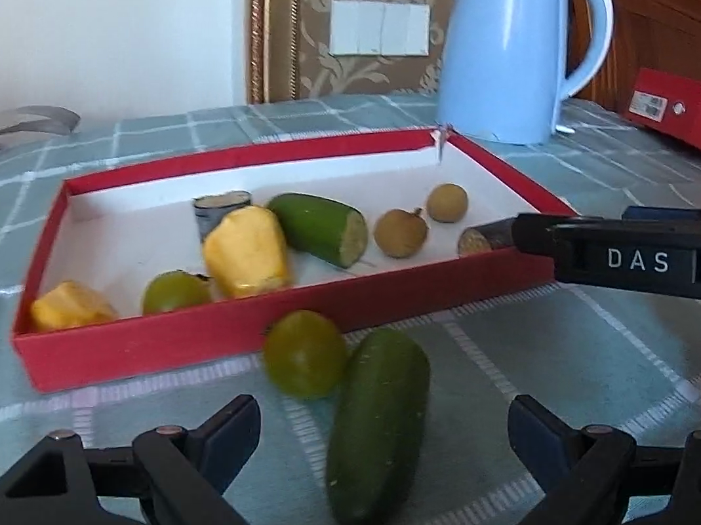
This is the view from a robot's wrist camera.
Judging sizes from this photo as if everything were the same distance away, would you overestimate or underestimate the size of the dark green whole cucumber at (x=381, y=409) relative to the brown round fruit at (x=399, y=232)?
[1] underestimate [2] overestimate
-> 2
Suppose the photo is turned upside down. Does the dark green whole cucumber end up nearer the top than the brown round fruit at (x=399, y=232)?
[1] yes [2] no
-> 1
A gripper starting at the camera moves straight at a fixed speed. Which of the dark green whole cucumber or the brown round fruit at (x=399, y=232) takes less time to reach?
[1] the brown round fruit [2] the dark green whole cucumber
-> 2
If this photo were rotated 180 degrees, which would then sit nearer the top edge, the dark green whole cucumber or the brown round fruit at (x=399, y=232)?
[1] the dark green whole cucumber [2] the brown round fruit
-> 1
